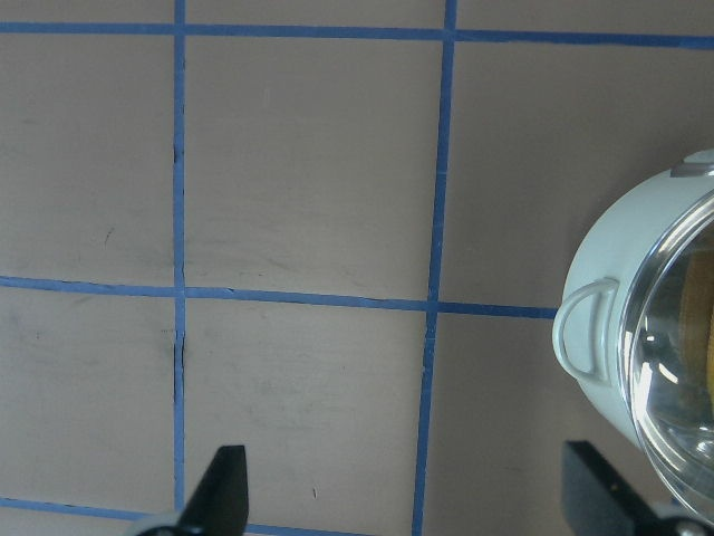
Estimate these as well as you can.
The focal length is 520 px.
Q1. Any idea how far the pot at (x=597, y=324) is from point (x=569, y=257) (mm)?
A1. 119 mm

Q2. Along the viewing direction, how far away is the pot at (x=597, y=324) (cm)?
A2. 35.2 cm

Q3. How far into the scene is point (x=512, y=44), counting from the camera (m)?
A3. 0.439 m

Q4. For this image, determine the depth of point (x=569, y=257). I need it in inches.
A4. 18.0 in

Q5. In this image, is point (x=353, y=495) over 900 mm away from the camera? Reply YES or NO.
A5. NO

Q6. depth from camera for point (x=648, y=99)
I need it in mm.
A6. 435 mm

